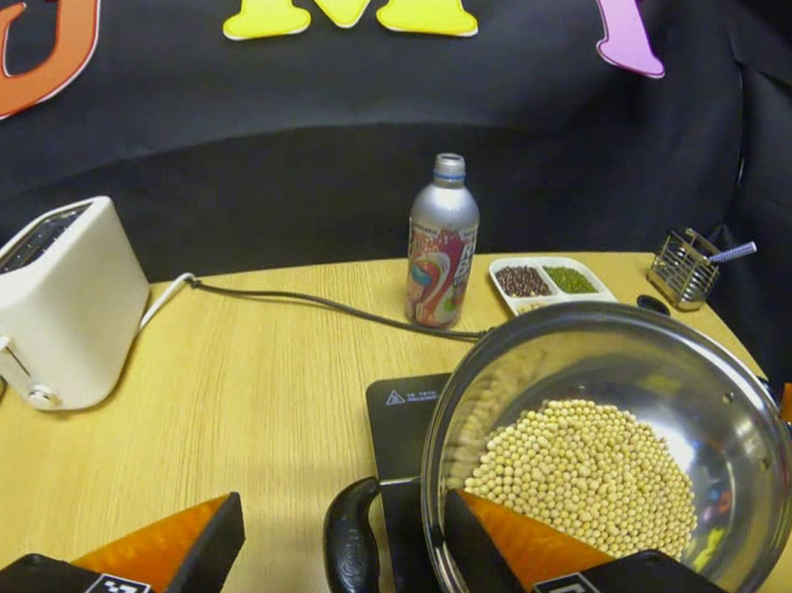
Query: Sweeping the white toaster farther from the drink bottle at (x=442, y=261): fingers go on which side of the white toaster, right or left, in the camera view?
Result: right
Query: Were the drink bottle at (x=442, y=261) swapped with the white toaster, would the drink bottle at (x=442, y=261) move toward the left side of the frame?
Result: yes
